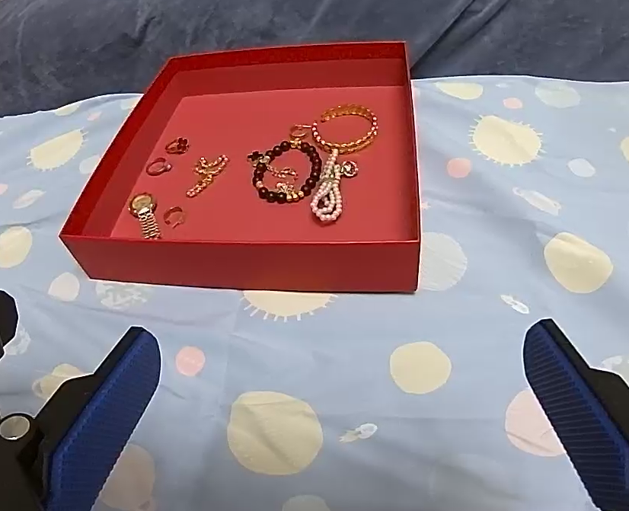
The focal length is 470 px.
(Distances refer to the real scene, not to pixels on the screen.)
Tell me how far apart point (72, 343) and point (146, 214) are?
4.75 inches

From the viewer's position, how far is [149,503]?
0.731ft

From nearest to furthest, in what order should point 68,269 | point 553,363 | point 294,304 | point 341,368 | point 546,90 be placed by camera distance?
point 553,363, point 341,368, point 294,304, point 68,269, point 546,90

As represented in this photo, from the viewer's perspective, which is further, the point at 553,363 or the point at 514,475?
the point at 514,475

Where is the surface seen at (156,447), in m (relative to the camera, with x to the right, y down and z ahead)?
(-0.091, 0.113, 0.245)

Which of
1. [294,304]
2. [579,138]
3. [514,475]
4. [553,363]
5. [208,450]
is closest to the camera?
[553,363]

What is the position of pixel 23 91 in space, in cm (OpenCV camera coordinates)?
(-70.2, -36.4, 91.4)

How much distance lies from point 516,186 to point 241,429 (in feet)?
0.858

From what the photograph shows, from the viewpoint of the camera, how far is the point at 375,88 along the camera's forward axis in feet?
1.418

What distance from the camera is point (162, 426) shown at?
253 mm

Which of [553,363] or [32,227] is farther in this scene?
[32,227]

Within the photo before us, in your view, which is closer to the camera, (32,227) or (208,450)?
(208,450)

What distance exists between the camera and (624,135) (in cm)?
36.0

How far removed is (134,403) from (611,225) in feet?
1.104

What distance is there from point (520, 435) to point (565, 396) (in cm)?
17.2

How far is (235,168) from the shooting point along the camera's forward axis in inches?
15.21

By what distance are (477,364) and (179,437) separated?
17.6cm

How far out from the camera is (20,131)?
470 mm

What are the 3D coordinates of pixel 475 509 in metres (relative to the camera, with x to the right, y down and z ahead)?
(0.079, 0.133, 0.205)

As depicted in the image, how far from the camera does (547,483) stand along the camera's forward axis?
0.206 metres

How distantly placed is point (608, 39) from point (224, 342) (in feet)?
2.973

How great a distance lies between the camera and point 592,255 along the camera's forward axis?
0.274m

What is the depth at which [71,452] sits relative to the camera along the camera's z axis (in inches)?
2.70
